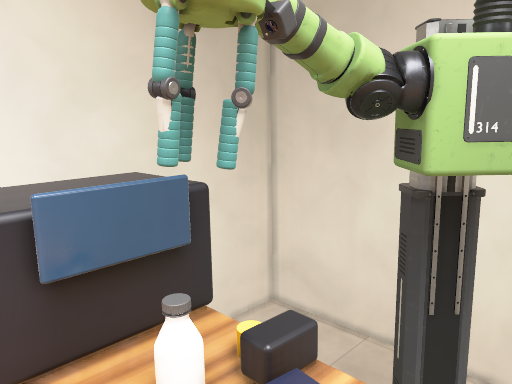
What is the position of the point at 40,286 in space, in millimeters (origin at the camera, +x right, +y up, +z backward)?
(-244, -107, -464)

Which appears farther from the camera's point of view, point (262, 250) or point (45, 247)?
point (262, 250)

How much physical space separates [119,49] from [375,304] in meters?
1.556

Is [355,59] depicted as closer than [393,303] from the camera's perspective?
Yes

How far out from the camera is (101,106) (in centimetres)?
153.7

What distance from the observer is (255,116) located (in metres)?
2.119

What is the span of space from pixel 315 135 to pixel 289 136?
6.55 inches

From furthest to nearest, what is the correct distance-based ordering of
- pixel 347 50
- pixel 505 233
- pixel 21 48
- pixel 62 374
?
pixel 505 233, pixel 21 48, pixel 347 50, pixel 62 374

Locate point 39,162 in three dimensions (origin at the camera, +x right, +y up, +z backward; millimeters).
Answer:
(-743, 101, -1404)

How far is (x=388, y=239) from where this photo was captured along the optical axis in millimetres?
1816

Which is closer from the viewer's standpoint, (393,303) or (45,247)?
(45,247)

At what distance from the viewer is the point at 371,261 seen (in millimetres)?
1892

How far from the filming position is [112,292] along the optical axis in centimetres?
52.8

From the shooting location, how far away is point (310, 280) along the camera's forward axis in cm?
216.7

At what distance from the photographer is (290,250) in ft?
7.341

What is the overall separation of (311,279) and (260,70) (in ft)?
3.679

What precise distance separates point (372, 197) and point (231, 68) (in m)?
0.900

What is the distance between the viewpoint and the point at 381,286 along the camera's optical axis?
1.873 metres

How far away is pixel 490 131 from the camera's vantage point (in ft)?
2.157

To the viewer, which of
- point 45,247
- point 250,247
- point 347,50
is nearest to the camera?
point 45,247

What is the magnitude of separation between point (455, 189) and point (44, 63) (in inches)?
51.89

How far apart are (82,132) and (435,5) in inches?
55.10

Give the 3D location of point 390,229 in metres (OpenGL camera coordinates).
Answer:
(0.592, -0.165, -1.802)
